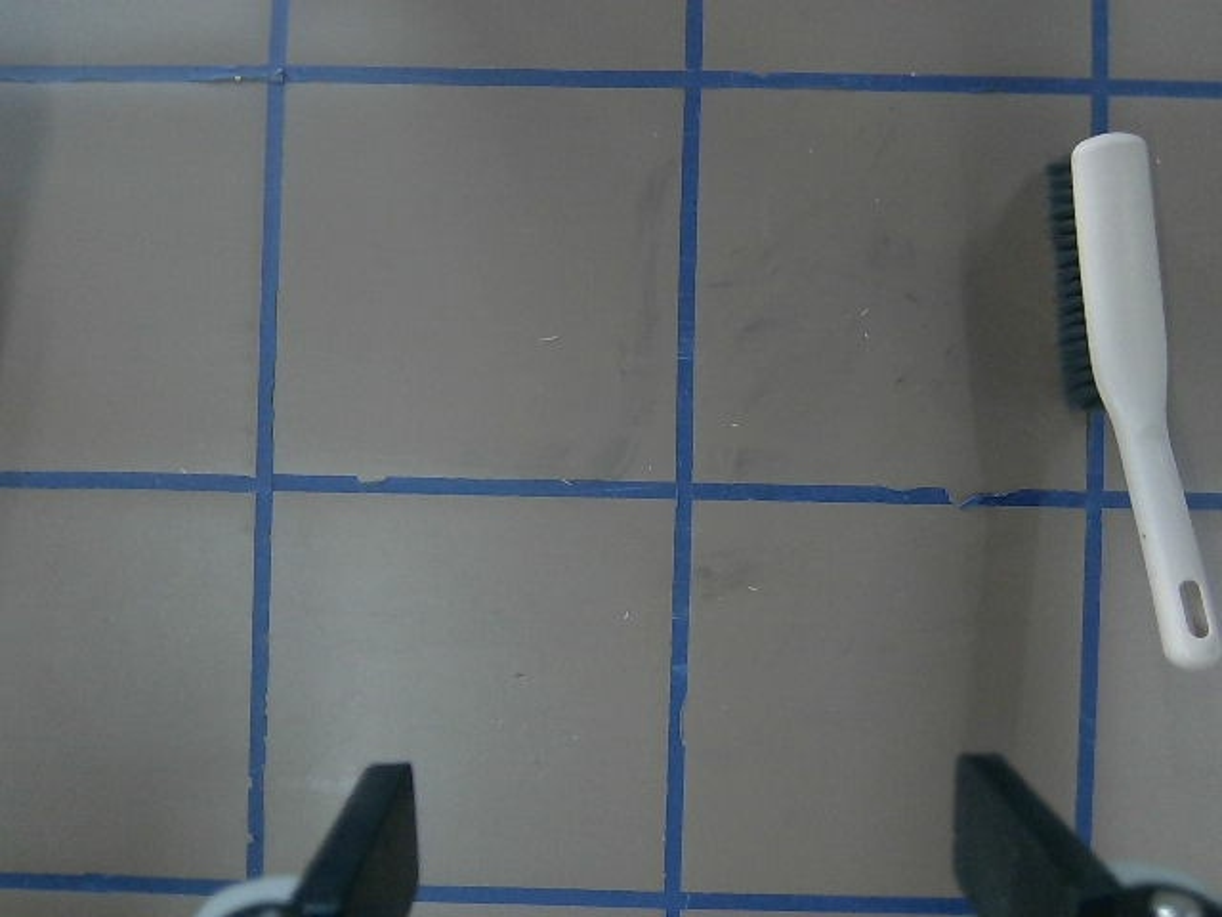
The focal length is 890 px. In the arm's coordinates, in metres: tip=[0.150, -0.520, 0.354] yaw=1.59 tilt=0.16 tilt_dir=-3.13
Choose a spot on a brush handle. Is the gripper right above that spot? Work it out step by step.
Brush handle: pixel (1180, 591)
Going straight down, the gripper lands at: (642, 597)
Gap right in the image ≈ 0.262 m
Gap up in the image ≈ 0.005 m
Image right, in the arm's axes = (cos(yaw), sin(yaw)) = (cos(1.59), sin(1.59)) = (-0.019, 1.000)
Image up, in the arm's axes = (-sin(yaw), cos(yaw)) = (-1.000, -0.019)
Move = gap right × image right + gap up × image up = 0.262 × (-0.019, 1.000) + 0.005 × (-1.000, -0.019) = (-0.010, 0.262) m
Goal = tip + move = (0.150, -0.520) + (-0.010, 0.262) = (0.140, -0.258) m
Distance to move = √((-0.010)² + 0.262²) = 0.262 m
Lined up (within 0.02 m)? 0.262 ≥ 0.02, so no
